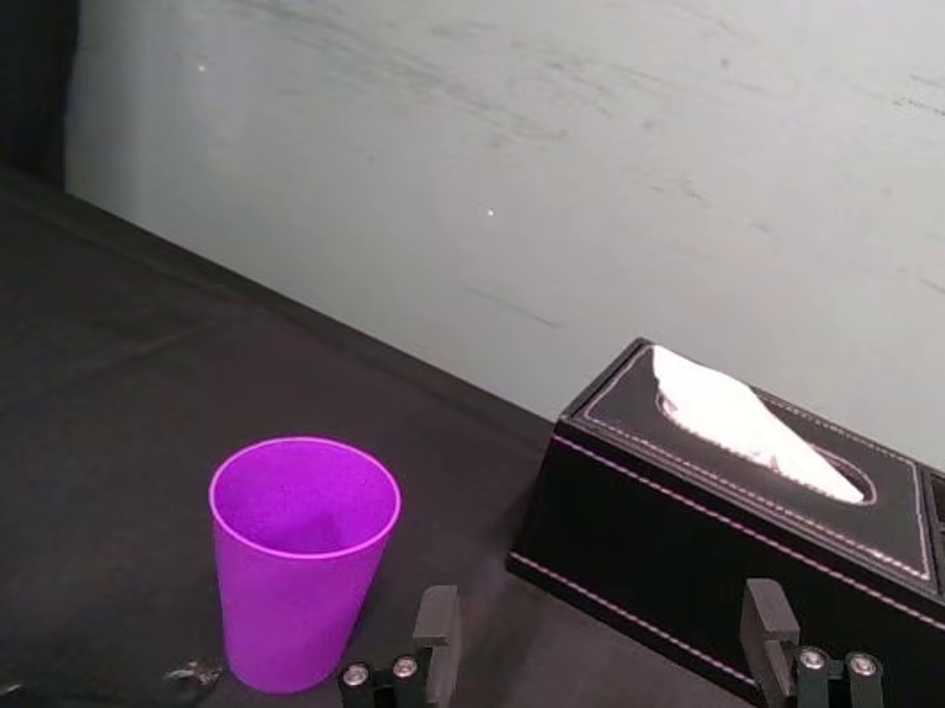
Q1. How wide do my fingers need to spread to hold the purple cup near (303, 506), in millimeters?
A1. Approx. 53 mm

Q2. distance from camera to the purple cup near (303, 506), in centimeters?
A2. Approx. 28.1 cm

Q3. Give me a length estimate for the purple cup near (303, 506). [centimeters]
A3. Approx. 9.3 cm

